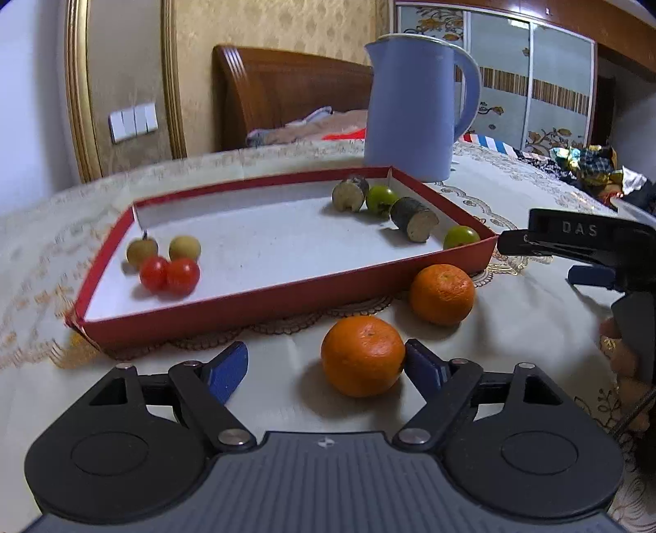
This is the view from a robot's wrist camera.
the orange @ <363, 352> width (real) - 37 millimeters
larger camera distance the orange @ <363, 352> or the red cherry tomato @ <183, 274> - The red cherry tomato
